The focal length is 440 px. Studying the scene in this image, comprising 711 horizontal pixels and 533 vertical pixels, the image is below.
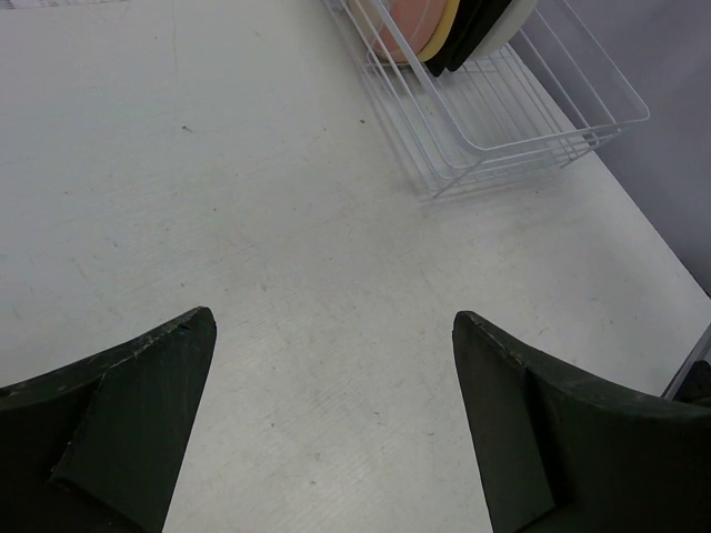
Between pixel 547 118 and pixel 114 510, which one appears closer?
pixel 114 510

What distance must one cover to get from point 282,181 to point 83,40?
23.7 centimetres

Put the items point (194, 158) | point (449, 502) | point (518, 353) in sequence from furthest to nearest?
1. point (194, 158)
2. point (449, 502)
3. point (518, 353)

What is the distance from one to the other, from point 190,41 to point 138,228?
23.8 cm

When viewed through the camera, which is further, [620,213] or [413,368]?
[620,213]

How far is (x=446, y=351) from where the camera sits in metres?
0.446

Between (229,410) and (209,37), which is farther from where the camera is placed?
(209,37)

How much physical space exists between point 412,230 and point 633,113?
1.561 feet

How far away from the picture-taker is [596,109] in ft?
2.361

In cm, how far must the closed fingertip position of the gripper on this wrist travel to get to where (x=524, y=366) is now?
7.2

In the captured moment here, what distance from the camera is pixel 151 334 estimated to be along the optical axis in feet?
0.379

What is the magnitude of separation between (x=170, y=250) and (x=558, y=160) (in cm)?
57.0

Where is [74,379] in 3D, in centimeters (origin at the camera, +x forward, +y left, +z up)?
(8.6, 5.4, -2.2)

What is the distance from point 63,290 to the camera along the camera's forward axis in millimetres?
333

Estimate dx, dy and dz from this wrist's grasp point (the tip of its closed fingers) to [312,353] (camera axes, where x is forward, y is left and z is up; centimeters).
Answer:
(24.1, 2.5, -5.7)

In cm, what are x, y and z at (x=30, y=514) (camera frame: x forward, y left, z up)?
(6.9, 5.1, -3.9)

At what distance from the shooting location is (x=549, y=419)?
78 mm

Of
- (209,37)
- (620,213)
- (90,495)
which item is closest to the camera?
(90,495)

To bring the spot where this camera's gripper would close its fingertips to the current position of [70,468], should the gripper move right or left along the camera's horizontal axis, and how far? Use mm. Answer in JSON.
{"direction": "left", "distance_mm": 43}

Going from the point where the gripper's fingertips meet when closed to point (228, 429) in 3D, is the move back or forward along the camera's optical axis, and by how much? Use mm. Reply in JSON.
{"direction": "forward", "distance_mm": 190}

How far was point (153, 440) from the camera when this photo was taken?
0.106 m

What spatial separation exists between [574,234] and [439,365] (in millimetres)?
315

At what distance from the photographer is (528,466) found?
8.7cm

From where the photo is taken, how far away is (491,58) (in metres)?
0.698

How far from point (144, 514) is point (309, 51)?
0.550 meters

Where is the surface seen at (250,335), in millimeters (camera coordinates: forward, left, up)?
(375, 83, -56)

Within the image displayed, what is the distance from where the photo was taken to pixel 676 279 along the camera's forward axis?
0.656 meters
